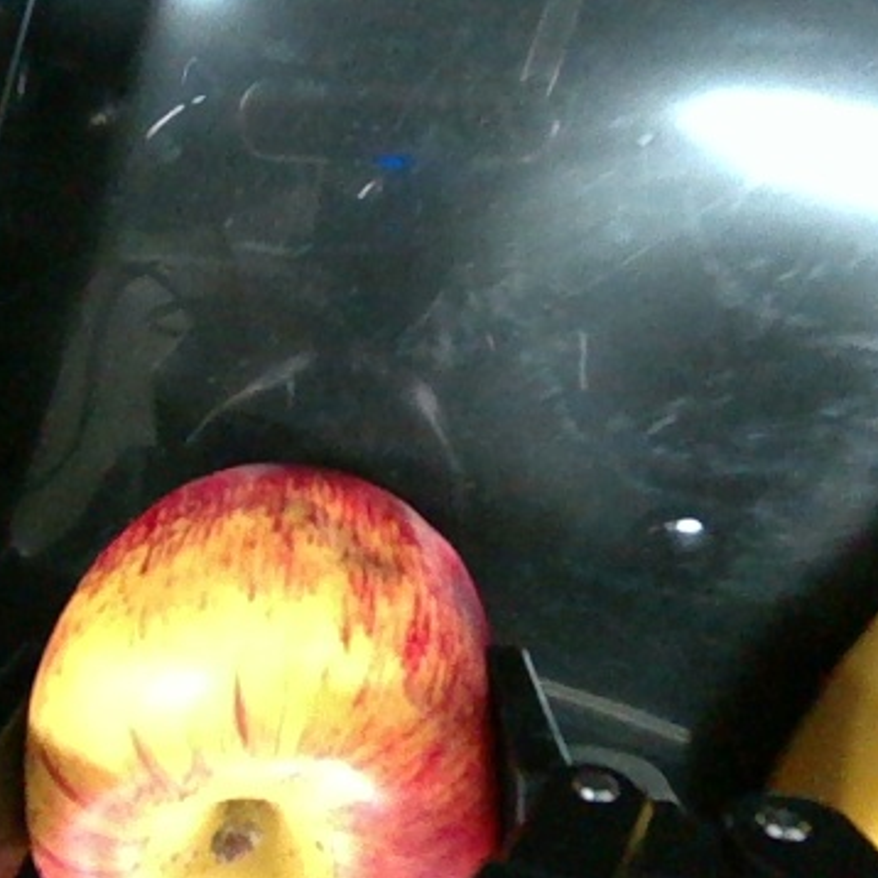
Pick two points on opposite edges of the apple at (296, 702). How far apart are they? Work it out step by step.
Real span ≈ 6.3 cm
Opposite edges: (30, 702), (486, 702)
Span in the image = 486 − 30 = 456 px
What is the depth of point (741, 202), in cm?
16.7
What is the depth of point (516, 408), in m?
0.18
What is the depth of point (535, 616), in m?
0.19
